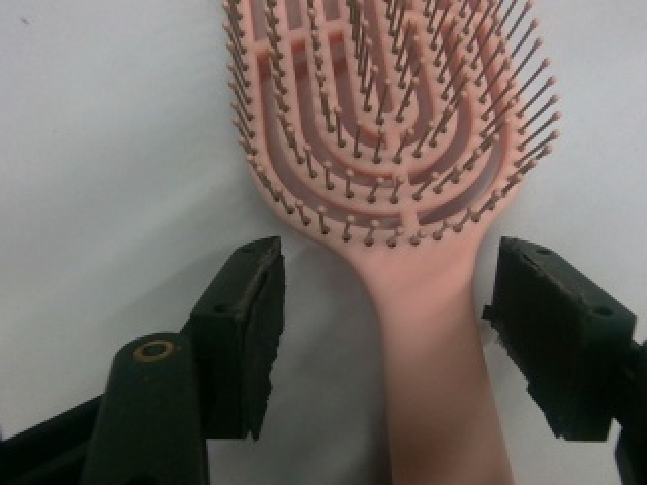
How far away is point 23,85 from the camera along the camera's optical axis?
0.13m

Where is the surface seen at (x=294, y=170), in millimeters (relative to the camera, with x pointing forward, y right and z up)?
(103, -7, 17)

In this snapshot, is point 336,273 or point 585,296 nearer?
point 585,296

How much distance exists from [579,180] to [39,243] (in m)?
0.14

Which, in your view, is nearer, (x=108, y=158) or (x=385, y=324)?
(x=385, y=324)

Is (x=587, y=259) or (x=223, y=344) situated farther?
(x=587, y=259)

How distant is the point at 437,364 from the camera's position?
86 millimetres

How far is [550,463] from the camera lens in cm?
10.1

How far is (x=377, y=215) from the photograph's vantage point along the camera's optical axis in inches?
3.77

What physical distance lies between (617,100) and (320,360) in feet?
0.35

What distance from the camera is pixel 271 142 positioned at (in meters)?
0.11

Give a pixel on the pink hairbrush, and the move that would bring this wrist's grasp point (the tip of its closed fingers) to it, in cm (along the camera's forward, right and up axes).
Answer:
[399, 152], offset (-1.2, 0.0, 2.7)

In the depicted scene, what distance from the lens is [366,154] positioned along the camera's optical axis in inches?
3.97

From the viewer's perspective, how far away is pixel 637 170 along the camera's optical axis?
0.364 feet

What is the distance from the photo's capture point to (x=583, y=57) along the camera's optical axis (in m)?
0.12

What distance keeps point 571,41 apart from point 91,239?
0.464ft

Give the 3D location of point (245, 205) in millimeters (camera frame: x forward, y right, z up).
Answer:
(117, -20, 10)

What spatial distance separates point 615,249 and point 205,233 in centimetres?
10.7
